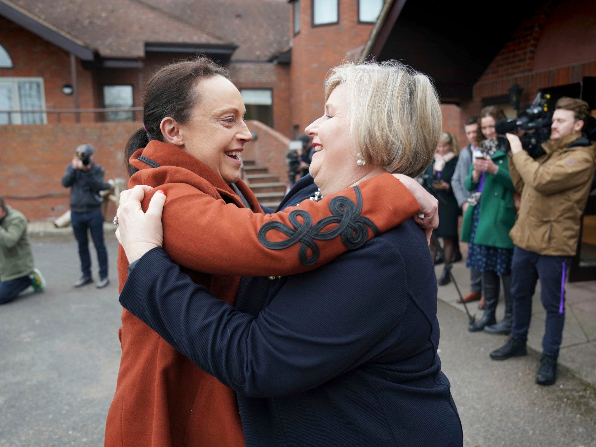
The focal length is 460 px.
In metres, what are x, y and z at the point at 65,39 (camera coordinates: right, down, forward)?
(-7.04, -5.55, 13.67)

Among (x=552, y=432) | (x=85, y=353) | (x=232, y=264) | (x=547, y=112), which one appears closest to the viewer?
(x=232, y=264)

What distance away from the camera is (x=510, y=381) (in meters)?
3.85

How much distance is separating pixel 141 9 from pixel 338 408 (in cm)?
1974

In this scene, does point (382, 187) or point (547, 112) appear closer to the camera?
point (382, 187)

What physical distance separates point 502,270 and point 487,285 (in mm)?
239

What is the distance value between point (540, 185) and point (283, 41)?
18.5 metres

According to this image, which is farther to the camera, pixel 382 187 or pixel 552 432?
pixel 552 432

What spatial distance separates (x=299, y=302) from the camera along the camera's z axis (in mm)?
1081

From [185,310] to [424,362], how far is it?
0.66m

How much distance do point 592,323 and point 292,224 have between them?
490cm

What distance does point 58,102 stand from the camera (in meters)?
15.3

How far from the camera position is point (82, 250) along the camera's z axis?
693cm

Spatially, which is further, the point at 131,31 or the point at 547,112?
the point at 131,31

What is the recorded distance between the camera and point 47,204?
1292 cm

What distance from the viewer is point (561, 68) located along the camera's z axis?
5.54 m

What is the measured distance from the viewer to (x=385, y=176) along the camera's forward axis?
1144 millimetres

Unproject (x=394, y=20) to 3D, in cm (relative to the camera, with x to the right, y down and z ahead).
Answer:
(111, -233, 528)

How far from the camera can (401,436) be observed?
120cm

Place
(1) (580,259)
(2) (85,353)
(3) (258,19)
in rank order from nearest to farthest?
(2) (85,353)
(1) (580,259)
(3) (258,19)

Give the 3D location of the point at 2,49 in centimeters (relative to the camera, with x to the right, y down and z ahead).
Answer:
(-982, -578, 1496)

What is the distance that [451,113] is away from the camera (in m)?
9.53

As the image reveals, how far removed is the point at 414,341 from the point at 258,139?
44.1ft
